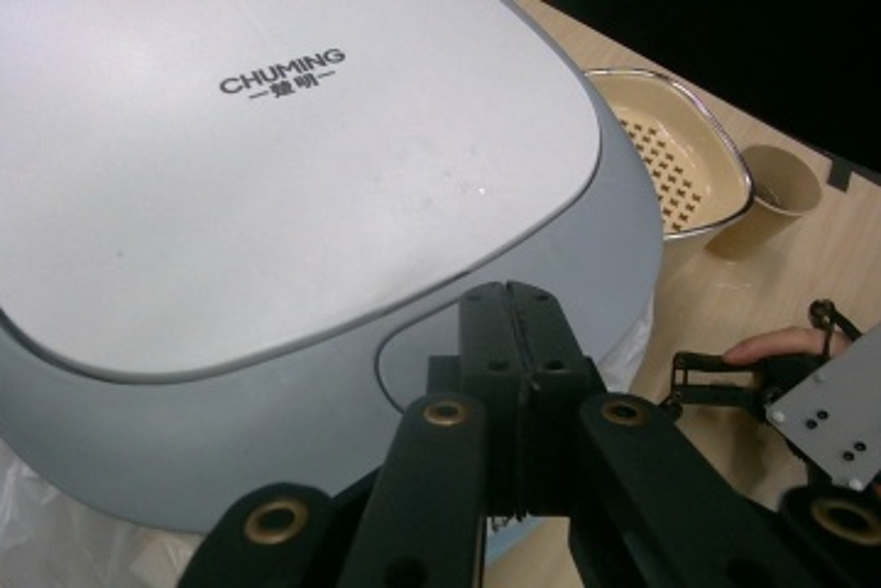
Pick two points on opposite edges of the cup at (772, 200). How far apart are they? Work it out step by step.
Physical span ≈ 8.2 cm
Edges: (753, 250), (790, 154)
Span in the image = √((790 − 753)² + (250 − 154)²) = 103 px
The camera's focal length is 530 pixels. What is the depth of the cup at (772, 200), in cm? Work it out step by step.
Depth = focal length × physical span ÷ span in the image = 530 × 8.2 ÷ 103 = 42.2 cm
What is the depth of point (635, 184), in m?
0.16
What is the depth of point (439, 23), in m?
0.17
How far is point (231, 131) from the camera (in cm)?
13.8
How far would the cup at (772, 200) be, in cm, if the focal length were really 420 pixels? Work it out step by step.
Depth = focal length × physical span ÷ span in the image = 420 × 8.2 ÷ 103 = 33.4 cm
